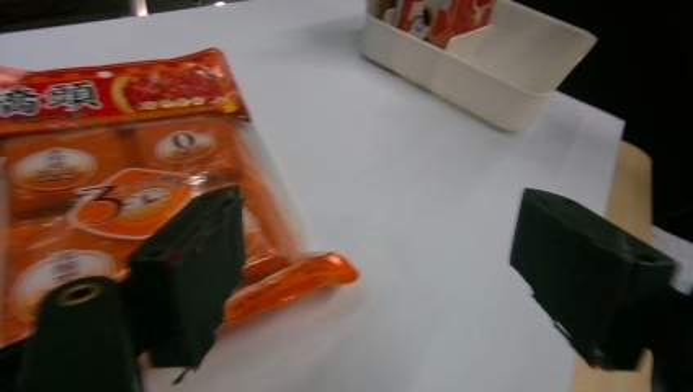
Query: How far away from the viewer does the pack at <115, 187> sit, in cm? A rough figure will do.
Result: 19 cm
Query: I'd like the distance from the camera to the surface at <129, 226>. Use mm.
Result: 171 mm
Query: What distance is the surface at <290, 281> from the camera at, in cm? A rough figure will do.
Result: 17 cm
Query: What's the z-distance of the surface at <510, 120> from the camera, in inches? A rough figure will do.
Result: 14 in
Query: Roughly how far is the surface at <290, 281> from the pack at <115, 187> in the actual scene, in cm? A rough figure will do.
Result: 11 cm
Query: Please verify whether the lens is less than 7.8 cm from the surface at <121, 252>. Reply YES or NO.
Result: NO
